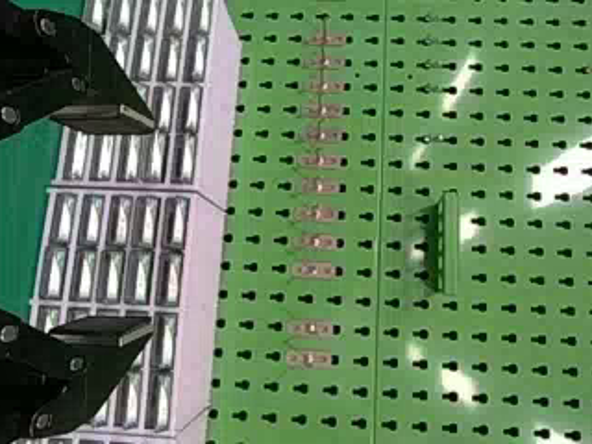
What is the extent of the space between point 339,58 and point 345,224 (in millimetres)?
326

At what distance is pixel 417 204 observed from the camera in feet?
2.304

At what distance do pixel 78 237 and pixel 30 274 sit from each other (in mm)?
83

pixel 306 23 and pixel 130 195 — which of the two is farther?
pixel 306 23

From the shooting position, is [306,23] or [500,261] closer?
[500,261]

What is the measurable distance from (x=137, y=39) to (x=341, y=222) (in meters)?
0.440

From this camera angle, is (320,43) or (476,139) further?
(320,43)

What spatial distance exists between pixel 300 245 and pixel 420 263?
0.213 meters

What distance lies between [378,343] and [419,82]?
1.592 feet

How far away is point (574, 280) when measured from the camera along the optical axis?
0.649 metres

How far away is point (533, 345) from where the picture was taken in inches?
25.16

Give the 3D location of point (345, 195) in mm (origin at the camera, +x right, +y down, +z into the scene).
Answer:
(90, -48, 719)

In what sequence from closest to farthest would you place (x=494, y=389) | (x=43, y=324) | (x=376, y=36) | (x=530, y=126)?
(x=43, y=324)
(x=494, y=389)
(x=530, y=126)
(x=376, y=36)

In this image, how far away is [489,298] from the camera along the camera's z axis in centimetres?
66.0

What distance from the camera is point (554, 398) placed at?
2.038 feet

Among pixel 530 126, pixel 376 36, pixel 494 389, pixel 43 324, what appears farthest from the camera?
pixel 376 36

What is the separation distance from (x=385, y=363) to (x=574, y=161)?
497 millimetres

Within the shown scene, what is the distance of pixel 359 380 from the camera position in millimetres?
662

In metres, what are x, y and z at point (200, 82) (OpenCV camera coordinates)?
(-0.143, -0.212, 0.618)

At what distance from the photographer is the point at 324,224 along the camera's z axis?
713mm

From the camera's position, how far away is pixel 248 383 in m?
0.701

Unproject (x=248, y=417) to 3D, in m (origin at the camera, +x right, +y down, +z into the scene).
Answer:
(-0.078, 0.328, 0.672)

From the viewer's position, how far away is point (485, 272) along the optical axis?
66.8 centimetres
